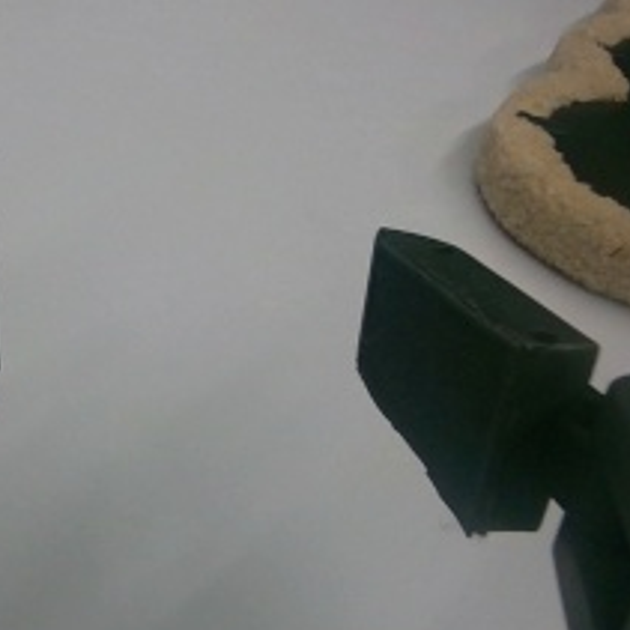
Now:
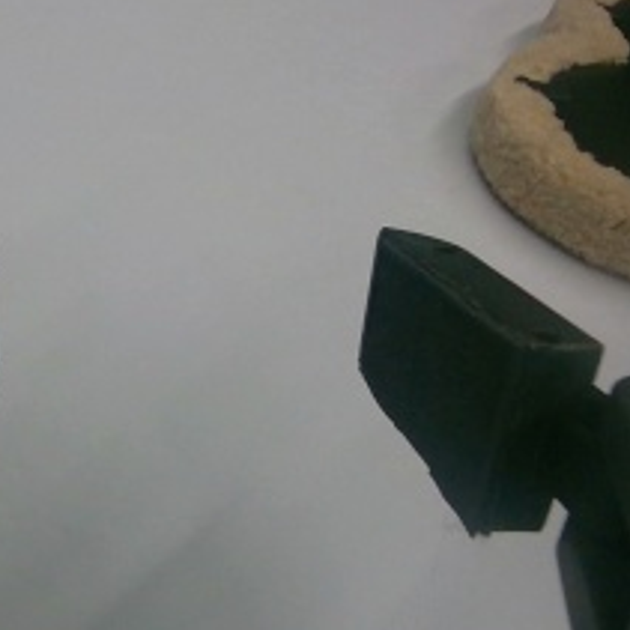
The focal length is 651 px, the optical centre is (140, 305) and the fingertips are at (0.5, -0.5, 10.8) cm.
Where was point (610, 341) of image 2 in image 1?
[606, 344]
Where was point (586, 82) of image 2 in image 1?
[586, 117]
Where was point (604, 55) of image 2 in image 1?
[604, 92]
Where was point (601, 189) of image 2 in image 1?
[598, 218]
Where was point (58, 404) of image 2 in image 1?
[64, 414]
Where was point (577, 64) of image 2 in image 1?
[578, 100]
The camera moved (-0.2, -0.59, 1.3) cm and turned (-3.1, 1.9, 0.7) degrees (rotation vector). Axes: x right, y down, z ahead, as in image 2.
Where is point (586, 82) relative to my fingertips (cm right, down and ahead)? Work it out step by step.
Match in image 1: (586, 117)
Lens distortion: small
With the camera's turn undone = (586, 117) rotated by (3.1, -1.9, -0.7) degrees = (560, 77)
Disparity in x = 560 - 586 = -26 px
Pixels from centre = 560 - 140 = 420 px
Depth = (focal length · move right - pixels from centre · move ahead) / disparity = (651 · (-0.2) - 420 · 1.3) / (-26) = (-130.2 - 546) / (-26) = -676.2 / (-26) = 26.0 cm
Right of the camera ≈ 18.0 cm
Down from the camera ≈ -9.0 cm
From the fingertips = (right, down, depth) - fingertips = (18.0, -9.0, 26.0) - (0.5, -0.5, 10.8) = (17.5, -8.5, 15.2) cm
Would closing now pinch that exact spot? no
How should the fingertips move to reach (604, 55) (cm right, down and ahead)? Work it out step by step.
Match in image 1: (604, 92)
Lens distortion: small
With the camera's turn undone = (604, 92) rotated by (3.1, -1.9, -0.7) degrees = (578, 52)
Disparity in x = 578 - 604 = -26 px
Pixels from centre = 578 - 140 = 438 px
Depth = (focal length · move right - pixels from centre · move ahead) / disparity = (651 · (-0.2) - 438 · 1.3) / (-26) = (-130.2 - 569.4) / (-26) = -699.6 / (-26) = 26.9 cm
Right of the camera ≈ 19.4 cm
Down from the camera ≈ -10.5 cm
From the fingertips = (right, down, depth) - fingertips = (19.4, -10.5, 26.9) - (0.5, -0.5, 10.8) = (18.9, -10.0, 16.1) cm
Would closing now pinch that exact spot? no
